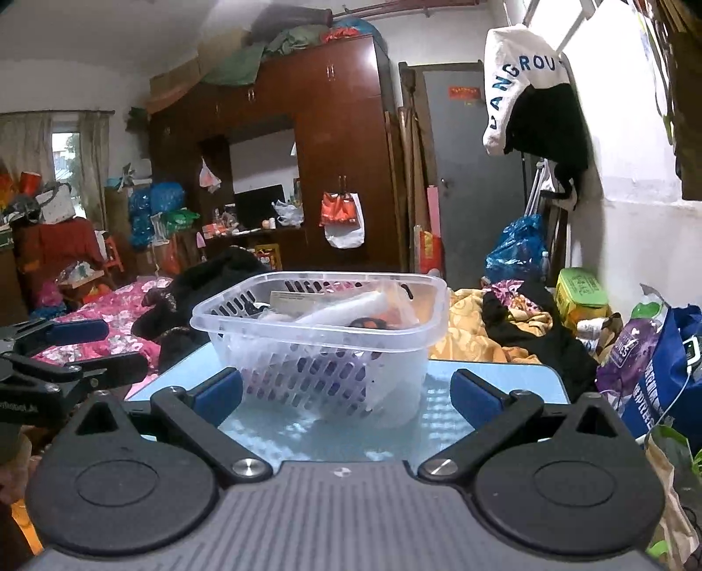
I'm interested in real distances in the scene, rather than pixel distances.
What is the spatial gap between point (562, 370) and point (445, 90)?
2.466 meters

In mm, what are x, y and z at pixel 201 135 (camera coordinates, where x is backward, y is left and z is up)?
(-2840, 1487, 1619)

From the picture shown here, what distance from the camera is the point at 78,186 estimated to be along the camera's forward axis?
8.503 feet

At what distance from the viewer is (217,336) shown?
362 mm

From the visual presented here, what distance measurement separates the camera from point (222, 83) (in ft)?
8.310

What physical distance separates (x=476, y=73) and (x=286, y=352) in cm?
291.0

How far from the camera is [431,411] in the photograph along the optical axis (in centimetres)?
36.0

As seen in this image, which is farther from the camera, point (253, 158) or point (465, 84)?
point (253, 158)

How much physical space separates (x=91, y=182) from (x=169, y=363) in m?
3.228

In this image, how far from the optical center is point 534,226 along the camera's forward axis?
156.1cm

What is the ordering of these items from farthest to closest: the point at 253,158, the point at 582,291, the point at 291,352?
the point at 253,158 → the point at 582,291 → the point at 291,352

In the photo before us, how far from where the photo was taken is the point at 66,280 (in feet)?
6.818

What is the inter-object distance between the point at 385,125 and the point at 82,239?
291.9cm

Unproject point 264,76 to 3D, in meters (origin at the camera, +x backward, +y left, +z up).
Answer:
(-2.429, 0.741, 1.974)

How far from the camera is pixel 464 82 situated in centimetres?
222.5

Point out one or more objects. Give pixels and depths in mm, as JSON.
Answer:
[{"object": "basket", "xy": [325, 347], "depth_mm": 313}]

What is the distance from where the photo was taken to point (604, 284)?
38.01 inches

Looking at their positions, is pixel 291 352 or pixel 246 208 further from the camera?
pixel 246 208
